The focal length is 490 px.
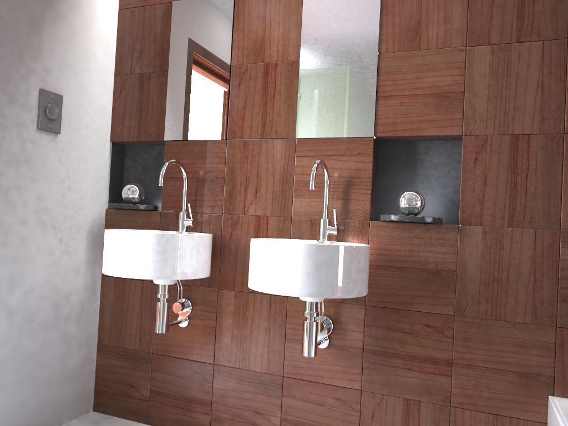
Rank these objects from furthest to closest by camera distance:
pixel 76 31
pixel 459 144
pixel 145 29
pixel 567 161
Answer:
1. pixel 145 29
2. pixel 76 31
3. pixel 459 144
4. pixel 567 161

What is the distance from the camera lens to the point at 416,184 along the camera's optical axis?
1.91m

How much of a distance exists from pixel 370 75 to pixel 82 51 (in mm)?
1259

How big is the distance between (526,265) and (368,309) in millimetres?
564

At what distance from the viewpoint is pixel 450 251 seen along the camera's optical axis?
174 cm

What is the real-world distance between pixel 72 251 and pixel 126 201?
0.32 meters

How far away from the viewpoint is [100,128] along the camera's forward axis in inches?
89.7

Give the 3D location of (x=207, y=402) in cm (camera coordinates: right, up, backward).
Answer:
(-32, -80, -208)

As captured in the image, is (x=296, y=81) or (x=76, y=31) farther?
(x=76, y=31)

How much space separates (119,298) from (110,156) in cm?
67

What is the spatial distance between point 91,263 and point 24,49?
0.94 meters

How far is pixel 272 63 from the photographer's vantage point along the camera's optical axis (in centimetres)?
203

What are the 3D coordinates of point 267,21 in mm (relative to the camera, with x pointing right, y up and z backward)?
(-71, 800, -2054)

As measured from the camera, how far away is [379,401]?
1.81 metres

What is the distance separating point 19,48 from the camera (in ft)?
6.13

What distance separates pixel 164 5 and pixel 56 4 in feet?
1.52

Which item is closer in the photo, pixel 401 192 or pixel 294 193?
pixel 401 192

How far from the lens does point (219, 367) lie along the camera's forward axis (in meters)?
2.07

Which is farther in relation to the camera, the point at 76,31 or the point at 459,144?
the point at 76,31

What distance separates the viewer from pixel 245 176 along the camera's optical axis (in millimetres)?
2060

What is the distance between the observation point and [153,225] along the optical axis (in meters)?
2.22

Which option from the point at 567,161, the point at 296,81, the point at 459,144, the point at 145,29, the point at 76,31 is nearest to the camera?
the point at 567,161

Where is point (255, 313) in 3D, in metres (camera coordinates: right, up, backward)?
(-0.11, -0.41, -2.01)
